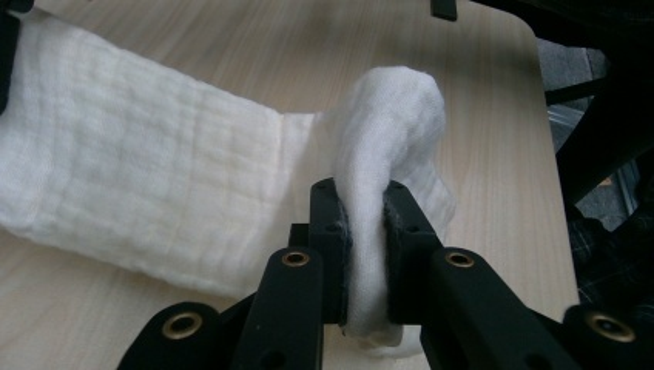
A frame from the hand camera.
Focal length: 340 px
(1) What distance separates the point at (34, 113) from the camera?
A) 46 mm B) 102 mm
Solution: B
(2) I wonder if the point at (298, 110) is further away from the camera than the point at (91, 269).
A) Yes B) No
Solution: A
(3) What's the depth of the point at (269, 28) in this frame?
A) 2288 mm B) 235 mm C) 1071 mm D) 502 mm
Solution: B
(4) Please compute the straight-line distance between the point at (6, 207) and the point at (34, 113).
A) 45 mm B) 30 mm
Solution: B
